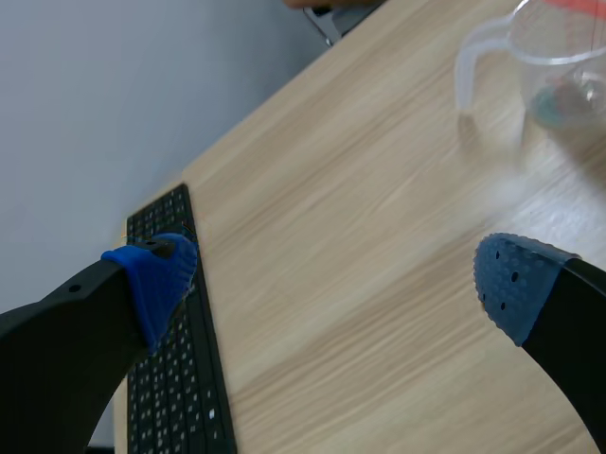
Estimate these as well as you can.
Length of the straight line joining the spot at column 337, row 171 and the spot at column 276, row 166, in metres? about 0.099 m
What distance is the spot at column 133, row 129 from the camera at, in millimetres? about 661 mm
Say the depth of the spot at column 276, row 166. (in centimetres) about 48.9 cm
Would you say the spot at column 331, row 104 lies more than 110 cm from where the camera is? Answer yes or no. no
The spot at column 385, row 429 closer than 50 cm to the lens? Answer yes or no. yes
